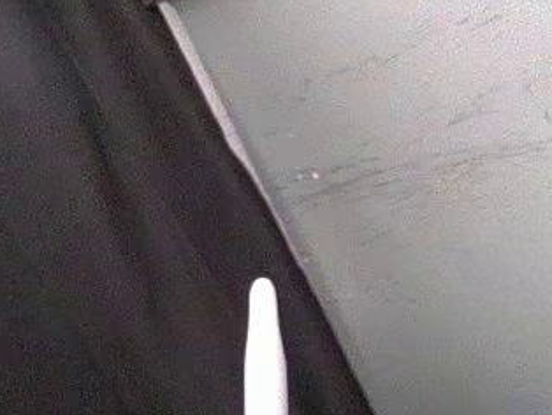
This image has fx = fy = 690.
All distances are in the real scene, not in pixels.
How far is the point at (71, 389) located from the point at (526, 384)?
22.8 in
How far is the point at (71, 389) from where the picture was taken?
36.1 in
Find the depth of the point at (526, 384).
33.7 in
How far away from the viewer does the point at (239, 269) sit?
38.4 in
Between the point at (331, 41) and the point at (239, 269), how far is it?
13.6 in
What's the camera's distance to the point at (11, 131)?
34.3 in
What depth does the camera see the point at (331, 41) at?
31.8 in
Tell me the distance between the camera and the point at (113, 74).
36.1 in
